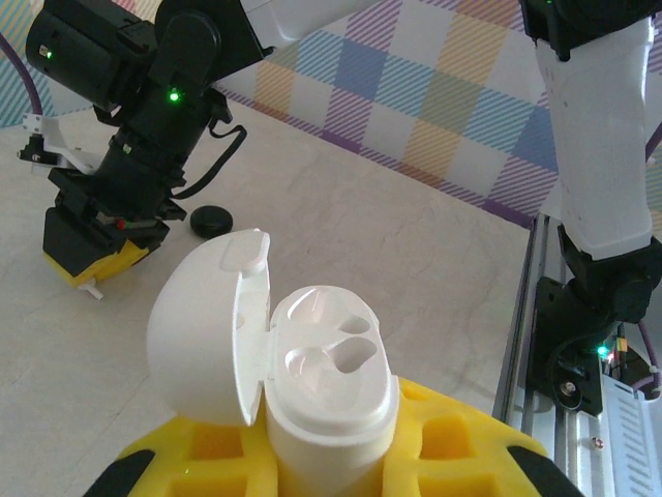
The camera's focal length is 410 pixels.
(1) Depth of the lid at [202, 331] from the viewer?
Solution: 5.9 cm.
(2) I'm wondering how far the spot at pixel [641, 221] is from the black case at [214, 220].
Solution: 41.7 cm.
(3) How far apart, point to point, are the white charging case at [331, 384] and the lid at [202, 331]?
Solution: 2.2 cm.
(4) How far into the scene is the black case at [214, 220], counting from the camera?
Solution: 46.9 cm.
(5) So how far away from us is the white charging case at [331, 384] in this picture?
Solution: 6.5 cm.
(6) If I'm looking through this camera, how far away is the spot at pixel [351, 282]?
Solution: 46.5 cm.
